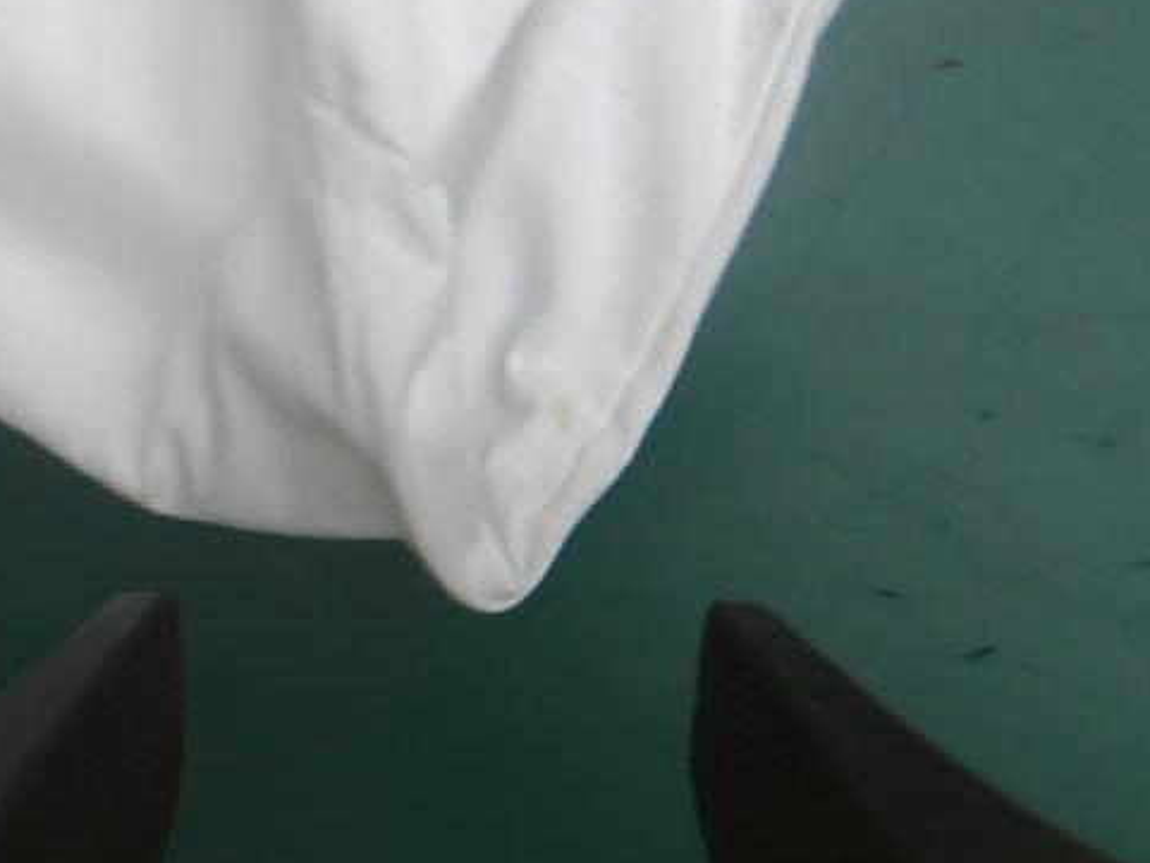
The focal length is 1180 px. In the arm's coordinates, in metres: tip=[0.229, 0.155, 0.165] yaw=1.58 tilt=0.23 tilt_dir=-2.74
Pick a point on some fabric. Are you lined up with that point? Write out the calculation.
Fabric: at (49, 158)
Where the gripper would land: (472, 506)
Error right in the image ≈ -0.072 m
Error up in the image ≈ 0.055 m
Image right, in the arm's axes = (cos(yaw), sin(yaw)) = (cos(1.58), sin(1.58)) = (-0.009, 1.000)
Image up, in the arm's axes = (-sin(yaw), cos(yaw)) = (-1.000, -0.009)
Move = error right × image right + error up × image up = -0.072 × (-0.009, 1.000) + 0.055 × (-1.000, -0.009) = (-0.054, -0.072) m
New position = tip + move = (0.229, 0.155) + (-0.054, -0.072) = (0.175, 0.083) m
Distance to move = √((-0.054)² + (-0.072)²) = 0.090 m
Lined up (within 0.02 m)? 0.090 ≥ 0.02, so no
